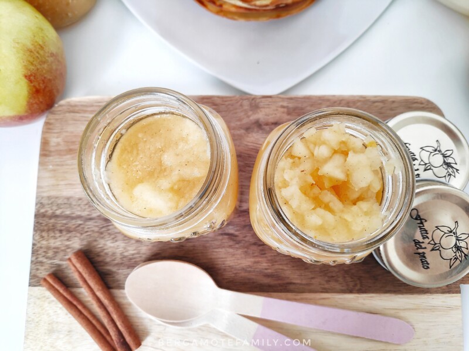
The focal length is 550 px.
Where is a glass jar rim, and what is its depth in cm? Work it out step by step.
Pixel: (296, 231)
Edges: (267, 156), (407, 213)
Size in the image = sqrt((407 - 267)^2 + (213 - 156)^2) = 151 px
Actual size: about 6.4 cm
Depth = focal length * actual size / size in the image = 550 * 6.4 / 151 = 23.3 cm
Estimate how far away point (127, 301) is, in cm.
30.6
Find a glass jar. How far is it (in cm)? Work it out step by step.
Pixel: (388, 203)
Edges: (251, 221), (407, 155)
Size in the image = sqrt((407 - 251)^2 + (221 - 155)^2) = 169 px
Actual size: about 7.4 cm
Depth = focal length * actual size / size in the image = 550 * 7.4 / 169 = 24.1 cm
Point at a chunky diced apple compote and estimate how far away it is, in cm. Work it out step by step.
Pixel: (331, 185)
Edges: (311, 128), (351, 240)
Size in the image = sqrt((351 - 311)^2 + (240 - 128)^2) = 119 px
Actual size: about 5.1 cm
Depth = focal length * actual size / size in the image = 550 * 5.1 / 119 = 23.6 cm
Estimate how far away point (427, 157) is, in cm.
31.2
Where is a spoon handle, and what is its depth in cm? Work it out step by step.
Pixel: (321, 318)
Edges: (224, 300), (413, 334)
Size in the image = sqrt((413 - 224)^2 + (334 - 300)^2) = 192 px
Actual size: about 10.3 cm
Depth = focal length * actual size / size in the image = 550 * 10.3 / 192 = 29.5 cm
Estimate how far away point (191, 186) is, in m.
0.252
